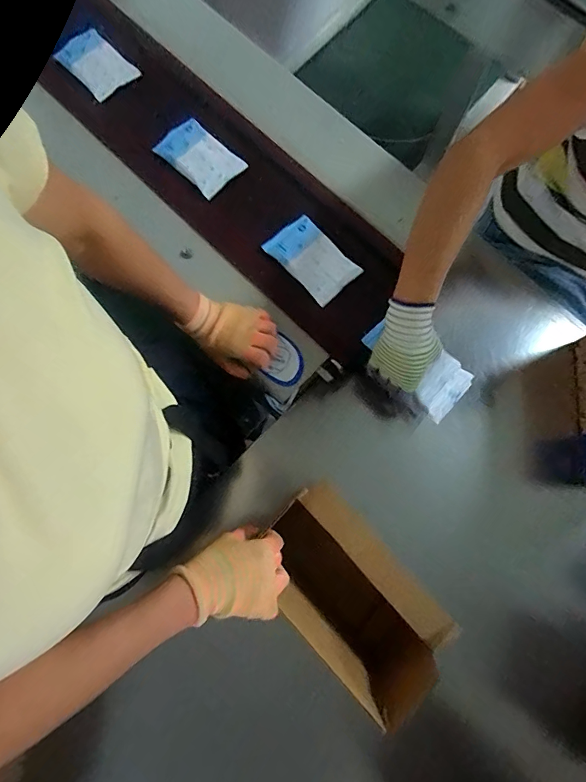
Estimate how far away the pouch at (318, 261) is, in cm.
67.4
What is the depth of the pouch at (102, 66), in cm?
72.9
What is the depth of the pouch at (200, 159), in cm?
70.5
